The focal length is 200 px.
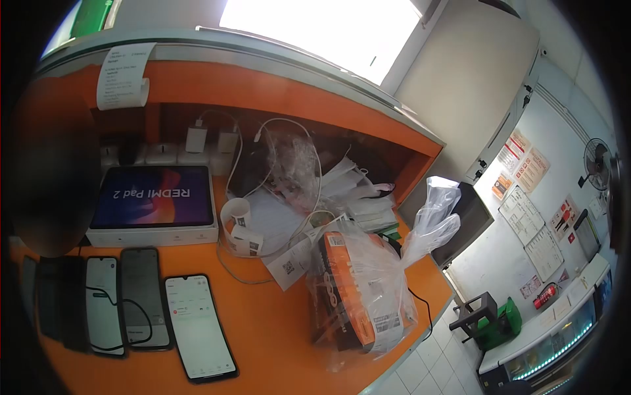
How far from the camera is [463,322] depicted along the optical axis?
1444 mm

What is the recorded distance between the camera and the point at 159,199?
0.951ft

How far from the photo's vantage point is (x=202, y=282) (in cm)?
26.4

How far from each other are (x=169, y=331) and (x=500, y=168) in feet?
9.292

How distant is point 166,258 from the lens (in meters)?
0.257

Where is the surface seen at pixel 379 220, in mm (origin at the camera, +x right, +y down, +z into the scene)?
(195, 54, 581)

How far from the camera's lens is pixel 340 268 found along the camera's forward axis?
0.261 m

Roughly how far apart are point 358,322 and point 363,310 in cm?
1.7

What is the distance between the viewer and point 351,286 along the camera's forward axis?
24.5cm

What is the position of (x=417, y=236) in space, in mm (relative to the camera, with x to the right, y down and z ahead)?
(117, 39, 205)

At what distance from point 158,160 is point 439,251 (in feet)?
3.319

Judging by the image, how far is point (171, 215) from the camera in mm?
280

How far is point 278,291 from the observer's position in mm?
318

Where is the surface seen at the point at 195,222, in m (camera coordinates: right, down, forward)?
(-0.200, 0.033, 0.295)

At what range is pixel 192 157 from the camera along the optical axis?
400 mm
